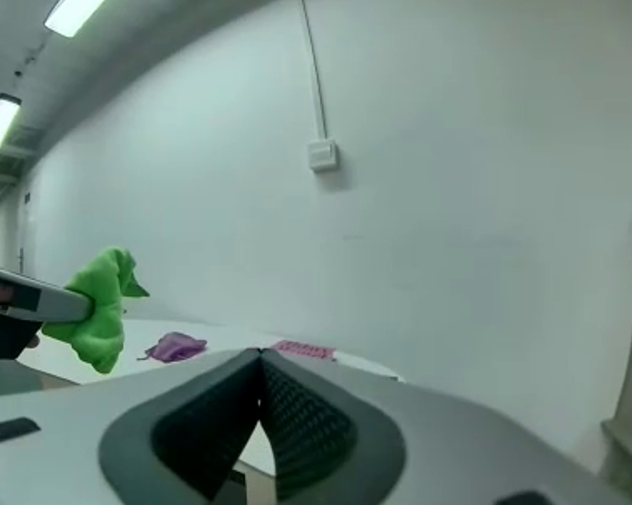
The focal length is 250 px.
distance from the cloth at pixel (105, 304) to point (454, 122) (metres)	0.883
nearer item, the cloth at pixel (105, 304) vs point (202, 65)	cloth at pixel (105, 304)
extra depth of point (97, 170) over point (287, 324) (metres)	0.374
estimated depth of point (269, 369) (metres)	0.099
distance from camera to point (260, 7) (metres)	0.836
deeper of point (209, 64) and point (454, 122)	point (209, 64)
